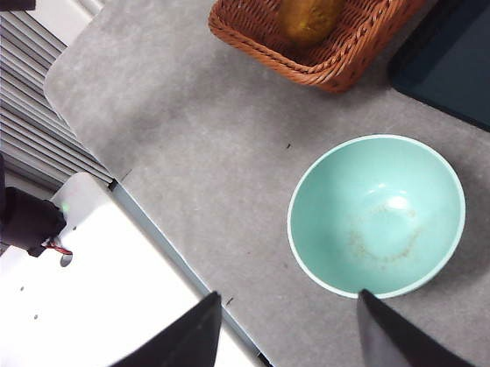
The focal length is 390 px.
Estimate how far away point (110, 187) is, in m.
0.49
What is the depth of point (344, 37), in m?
0.40
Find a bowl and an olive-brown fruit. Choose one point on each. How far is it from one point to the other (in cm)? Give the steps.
Bowl: pixel (377, 215), depth: about 32.2 cm
Olive-brown fruit: pixel (308, 18), depth: about 38.0 cm
Gap in the image plane: about 19.5 cm
Depth gap = 38.0 - 32.2 = 5.8 cm
Total distance = sqrt(gap in the image plane^2 + depth gap^2) = sqrt(19.5^2 + 5.8^2) = 20.3 cm
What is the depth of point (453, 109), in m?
0.32
